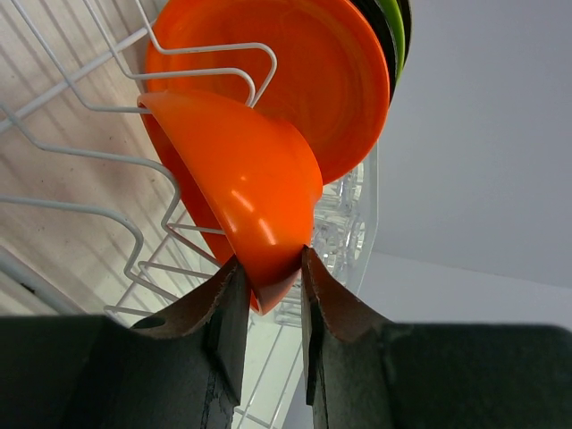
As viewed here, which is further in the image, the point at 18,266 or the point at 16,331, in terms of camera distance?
the point at 18,266

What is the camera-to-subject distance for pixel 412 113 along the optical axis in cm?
58.2

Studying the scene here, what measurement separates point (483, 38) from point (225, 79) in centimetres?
43.0

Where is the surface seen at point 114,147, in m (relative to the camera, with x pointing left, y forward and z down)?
(0.106, 0.207, -0.042)

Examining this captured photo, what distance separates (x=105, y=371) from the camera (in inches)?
1.49

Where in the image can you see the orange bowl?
(241, 179)

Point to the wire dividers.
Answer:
[107,155]

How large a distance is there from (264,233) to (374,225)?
0.33 metres

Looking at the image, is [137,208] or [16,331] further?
[137,208]

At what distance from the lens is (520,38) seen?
452 mm

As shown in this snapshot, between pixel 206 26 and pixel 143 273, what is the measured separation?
0.510ft

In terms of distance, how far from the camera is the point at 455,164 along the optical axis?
0.62 m

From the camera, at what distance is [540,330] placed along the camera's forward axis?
0.04 meters

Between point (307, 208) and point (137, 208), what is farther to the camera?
point (137, 208)

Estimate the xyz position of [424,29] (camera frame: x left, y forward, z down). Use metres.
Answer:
(-0.187, 0.485, -0.264)

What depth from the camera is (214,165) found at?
0.395 ft

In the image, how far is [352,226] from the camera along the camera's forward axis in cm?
35.9

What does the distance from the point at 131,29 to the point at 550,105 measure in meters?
0.55

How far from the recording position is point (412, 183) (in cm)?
68.7
